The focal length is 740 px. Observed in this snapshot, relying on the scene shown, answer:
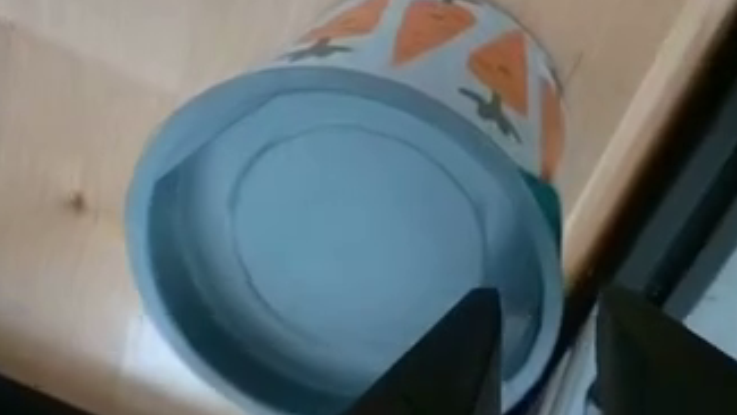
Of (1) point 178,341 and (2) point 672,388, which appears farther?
(1) point 178,341

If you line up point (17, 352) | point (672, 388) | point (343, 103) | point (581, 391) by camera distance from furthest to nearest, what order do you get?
point (17, 352) > point (581, 391) > point (343, 103) > point (672, 388)

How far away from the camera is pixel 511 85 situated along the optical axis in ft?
0.383

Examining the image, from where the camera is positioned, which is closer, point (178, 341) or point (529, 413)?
point (178, 341)

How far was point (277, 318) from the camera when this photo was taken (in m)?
0.121

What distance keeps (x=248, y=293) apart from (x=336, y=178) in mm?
25

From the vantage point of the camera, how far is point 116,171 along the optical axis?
7.21 inches

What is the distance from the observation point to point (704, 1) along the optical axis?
13.4cm

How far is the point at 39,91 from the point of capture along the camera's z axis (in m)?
0.177

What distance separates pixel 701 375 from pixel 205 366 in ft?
0.253

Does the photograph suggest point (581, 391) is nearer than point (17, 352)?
Yes

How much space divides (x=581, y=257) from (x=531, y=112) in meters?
0.063

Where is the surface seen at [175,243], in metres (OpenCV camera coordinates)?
(-0.028, 0.005, 0.116)

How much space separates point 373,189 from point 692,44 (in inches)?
3.02

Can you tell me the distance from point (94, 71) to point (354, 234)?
0.089m

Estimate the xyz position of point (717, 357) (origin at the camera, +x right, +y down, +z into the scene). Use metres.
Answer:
(0.038, 0.017, 0.077)

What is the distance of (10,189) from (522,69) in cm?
13.3

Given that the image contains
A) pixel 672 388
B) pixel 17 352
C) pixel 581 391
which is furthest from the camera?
pixel 17 352

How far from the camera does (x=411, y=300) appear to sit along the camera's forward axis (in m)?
0.116

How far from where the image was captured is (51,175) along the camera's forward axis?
18.8 cm

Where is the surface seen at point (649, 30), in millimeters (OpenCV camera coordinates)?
(56, -35, 139)

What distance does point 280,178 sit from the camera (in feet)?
0.361

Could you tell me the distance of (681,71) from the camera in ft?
0.465
